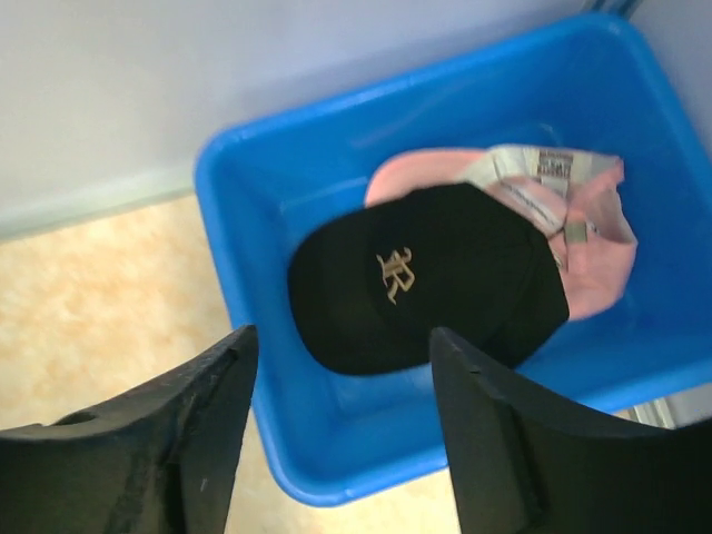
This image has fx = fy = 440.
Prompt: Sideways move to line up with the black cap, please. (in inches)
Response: right: 3.0

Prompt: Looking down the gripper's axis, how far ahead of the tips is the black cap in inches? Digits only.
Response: 6.7

